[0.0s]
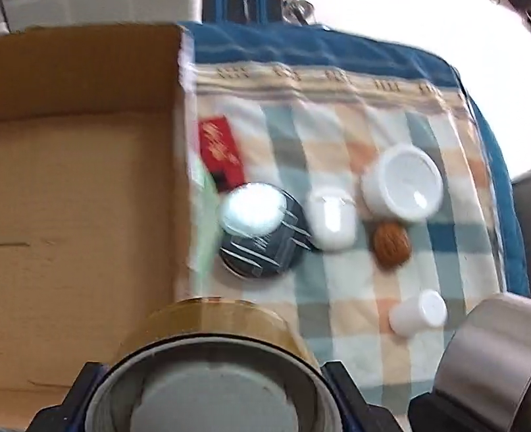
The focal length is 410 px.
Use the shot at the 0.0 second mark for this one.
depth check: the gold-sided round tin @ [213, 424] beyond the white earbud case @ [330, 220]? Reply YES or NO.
NO
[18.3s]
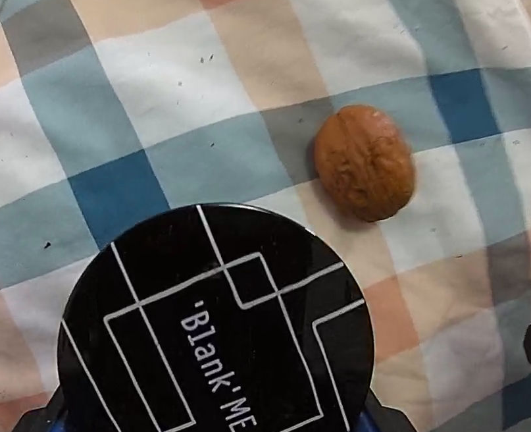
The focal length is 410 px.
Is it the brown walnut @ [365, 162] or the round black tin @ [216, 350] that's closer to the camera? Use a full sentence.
For the brown walnut @ [365, 162] versus the round black tin @ [216, 350], closer to the camera is the round black tin.
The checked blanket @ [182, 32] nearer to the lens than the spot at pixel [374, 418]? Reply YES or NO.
NO
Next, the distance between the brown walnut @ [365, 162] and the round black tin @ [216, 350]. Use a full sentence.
The actual distance between the brown walnut @ [365, 162] and the round black tin @ [216, 350] is close to 70 millimeters.
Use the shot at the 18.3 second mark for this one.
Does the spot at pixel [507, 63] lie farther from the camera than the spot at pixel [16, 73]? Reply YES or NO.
YES
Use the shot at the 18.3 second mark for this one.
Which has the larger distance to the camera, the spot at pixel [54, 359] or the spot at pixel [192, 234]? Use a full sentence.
Out of the spot at pixel [54, 359] and the spot at pixel [192, 234], the one further from the camera is the spot at pixel [54, 359].
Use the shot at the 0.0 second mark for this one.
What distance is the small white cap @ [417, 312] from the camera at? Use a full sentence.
The small white cap @ [417, 312] lies at roughly 302 millimeters from the camera.
